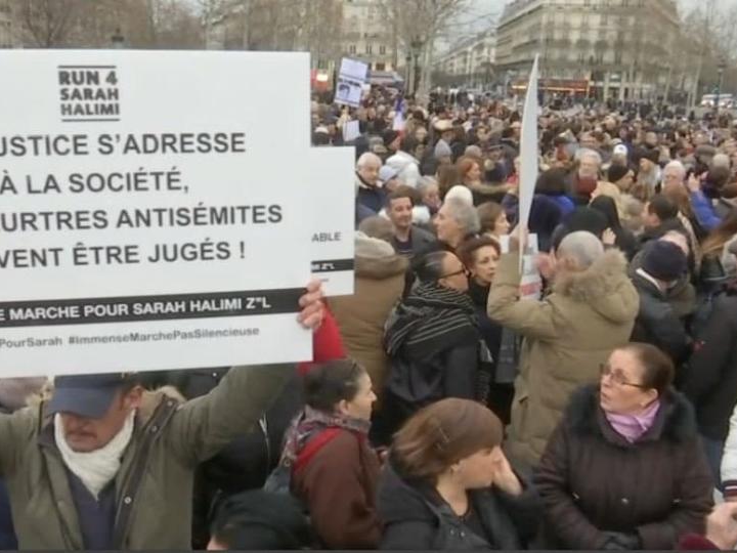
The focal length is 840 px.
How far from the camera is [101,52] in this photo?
1822 millimetres

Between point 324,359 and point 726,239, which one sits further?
point 726,239

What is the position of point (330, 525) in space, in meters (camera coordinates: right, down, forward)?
(-0.12, 0.75, 2.51)

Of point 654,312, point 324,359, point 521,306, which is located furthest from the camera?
point 654,312

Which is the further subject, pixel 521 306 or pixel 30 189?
pixel 521 306

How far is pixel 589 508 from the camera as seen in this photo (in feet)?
9.77

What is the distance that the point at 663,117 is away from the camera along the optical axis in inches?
1495

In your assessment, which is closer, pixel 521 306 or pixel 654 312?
pixel 521 306

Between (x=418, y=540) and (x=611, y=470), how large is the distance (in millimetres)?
844

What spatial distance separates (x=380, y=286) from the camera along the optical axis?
4.19m

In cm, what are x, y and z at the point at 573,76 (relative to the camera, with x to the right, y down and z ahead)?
(1775, -1734, 7369)

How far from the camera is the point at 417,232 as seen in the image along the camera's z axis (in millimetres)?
6116

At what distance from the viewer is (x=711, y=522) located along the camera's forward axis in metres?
2.63

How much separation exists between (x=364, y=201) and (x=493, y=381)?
3.64m

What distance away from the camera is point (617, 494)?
2.92 metres

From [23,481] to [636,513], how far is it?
2.01 m

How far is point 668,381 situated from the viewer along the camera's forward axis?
9.90ft

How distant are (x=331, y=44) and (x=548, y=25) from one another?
99.0ft

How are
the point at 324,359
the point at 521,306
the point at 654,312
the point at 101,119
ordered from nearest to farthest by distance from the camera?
1. the point at 101,119
2. the point at 324,359
3. the point at 521,306
4. the point at 654,312

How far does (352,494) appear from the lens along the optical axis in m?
2.57

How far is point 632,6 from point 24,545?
6907cm

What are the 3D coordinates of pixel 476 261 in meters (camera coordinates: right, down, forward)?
(0.58, -0.08, 4.57)

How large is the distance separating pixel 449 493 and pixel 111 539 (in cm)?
102
